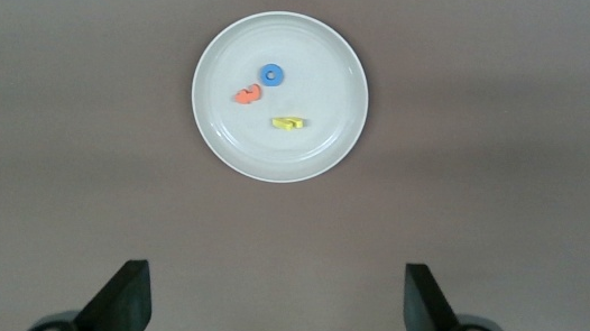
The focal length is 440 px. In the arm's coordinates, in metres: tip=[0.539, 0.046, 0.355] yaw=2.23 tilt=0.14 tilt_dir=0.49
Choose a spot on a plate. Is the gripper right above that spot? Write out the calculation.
Plate: pixel (280, 82)
Where the gripper would land: (304, 91)
Error right in the picture ≈ -0.026 m
Error up in the picture ≈ 0.010 m
Picture right, in the arm's axes = (cos(yaw), sin(yaw)) = (cos(2.23), sin(2.23)) = (-0.612, 0.790)
Picture up, in the arm's axes = (-sin(yaw), cos(yaw)) = (-0.790, -0.612)
Move = error right × picture right + error up × picture up = -0.026 × (-0.612, 0.790) + 0.010 × (-0.790, -0.612) = (0.008, -0.027) m
New position = tip + move = (0.539, 0.046) + (0.008, -0.027) = (0.547, 0.019) m
Length of the move = √(0.008² + (-0.027)²) = 0.028 m
Lined up (within 0.02 m)? 0.028 ≥ 0.02, so no
